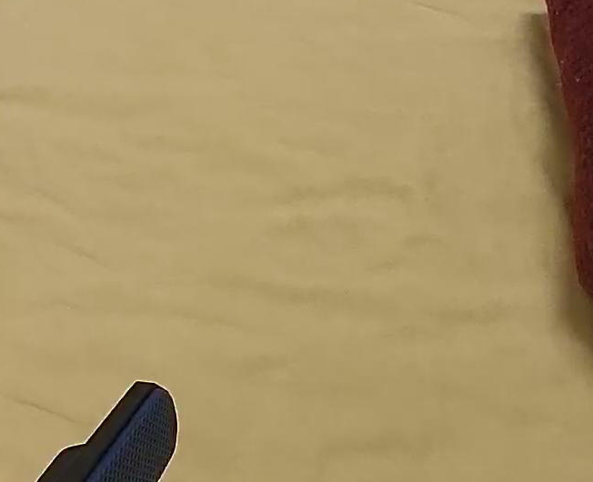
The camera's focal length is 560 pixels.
Q1. What's the depth to the point at column 506, row 118?
A1. ~278 mm

Q2. How far into the scene is the point at column 343, row 74, counting from the camera?
A2. ~320 mm

Q3. How far is the point at column 328, row 366 from where the picture was taken?
A3. ~241 mm

Q4. Estimate how far from the lens the point at column 38, row 217 is.
A4. ~331 mm

Q5. Check whether the point at column 66, row 40 lies at a greater depth than the point at column 200, row 135. True or false?
A5. true

